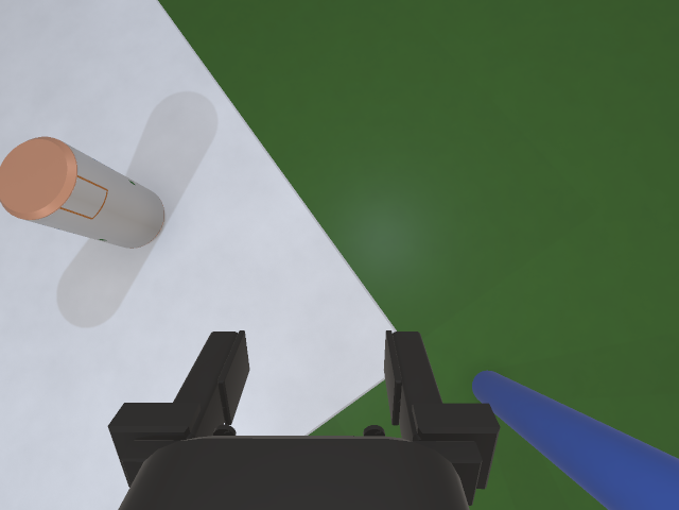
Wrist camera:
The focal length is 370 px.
Comparing the can at <77, 194> and the surface at <408, 288>, the more distant object is the surface at <408, 288>.
The camera sees the surface at <655, 198> at a depth of 41.3 inches.
Between the surface at <225, 227> and the surface at <444, 103>, the one that comes first in depth is the surface at <225, 227>.
Relative to the camera, the surface at <342, 142> sits at a depth of 46.7 inches.
Between the surface at <255, 34> and the surface at <619, 327>, the one lying at greater depth is the surface at <255, 34>.
The distance of the surface at <619, 327> from the can at <77, 194> is about 48.1 inches.
